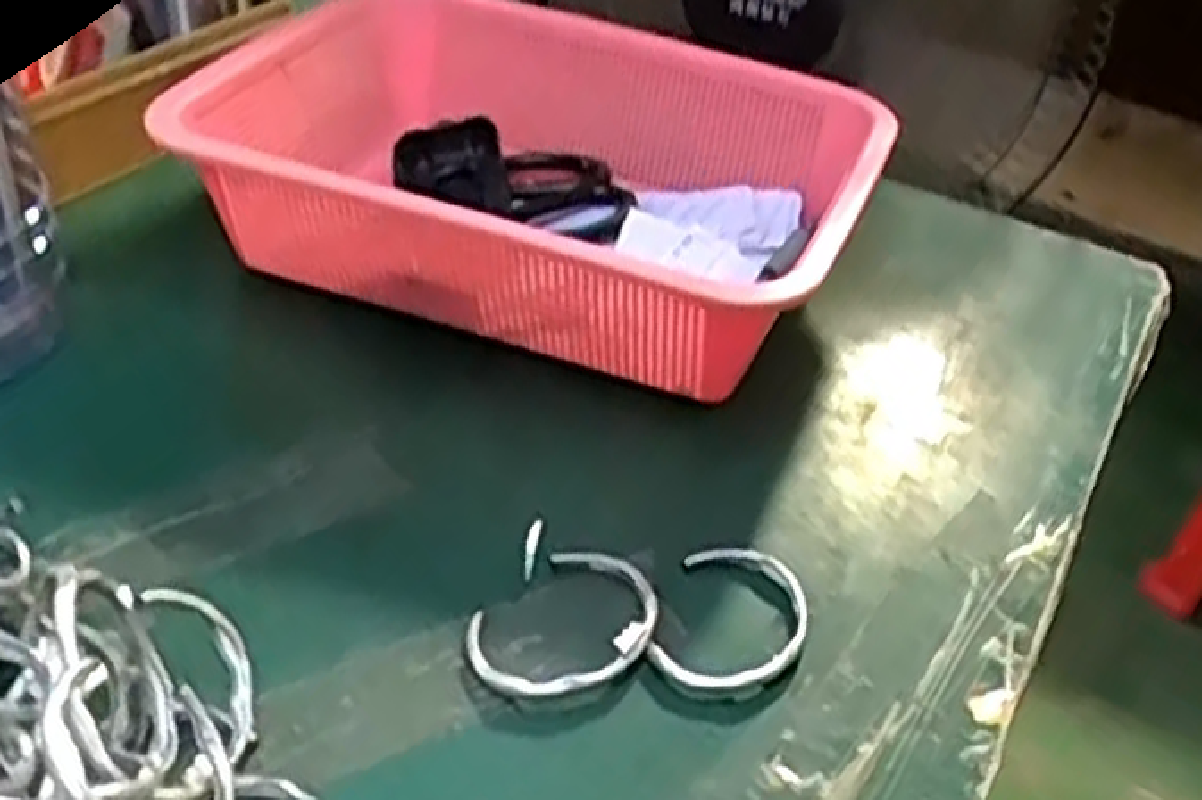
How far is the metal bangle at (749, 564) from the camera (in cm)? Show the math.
Edge pixels: (649, 641), (805, 641)
Real size ≈ 5.5 cm
Size in pixels = 805 − 649 = 156 px
Focal length ≈ 1260 px
Depth = focal length × real size / size in pixels = 1260 × 5.5 / 156 = 44.4 cm
